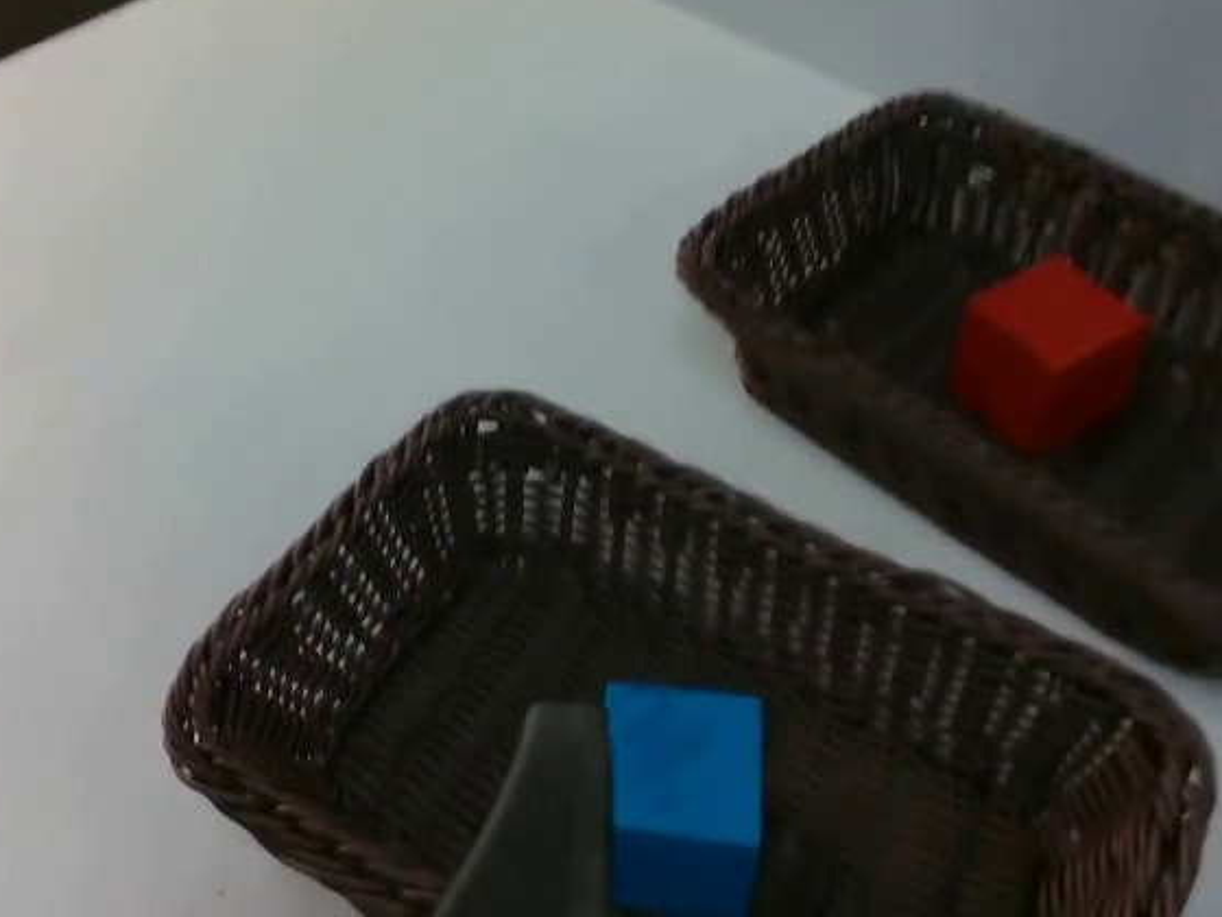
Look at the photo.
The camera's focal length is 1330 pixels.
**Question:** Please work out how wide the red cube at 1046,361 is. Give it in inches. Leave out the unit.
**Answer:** 2.9

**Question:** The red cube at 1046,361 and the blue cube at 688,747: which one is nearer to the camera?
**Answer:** blue cube

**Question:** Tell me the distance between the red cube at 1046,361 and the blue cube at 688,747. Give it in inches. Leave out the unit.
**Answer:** 8.6

